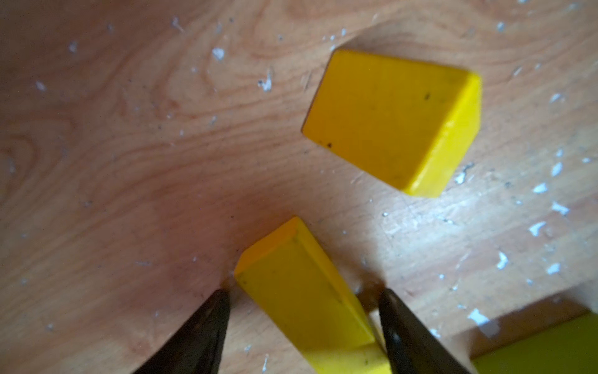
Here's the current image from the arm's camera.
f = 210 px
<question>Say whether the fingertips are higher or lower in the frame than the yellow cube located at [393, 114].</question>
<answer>lower</answer>
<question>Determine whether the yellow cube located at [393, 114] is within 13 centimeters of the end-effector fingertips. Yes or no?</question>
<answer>yes</answer>
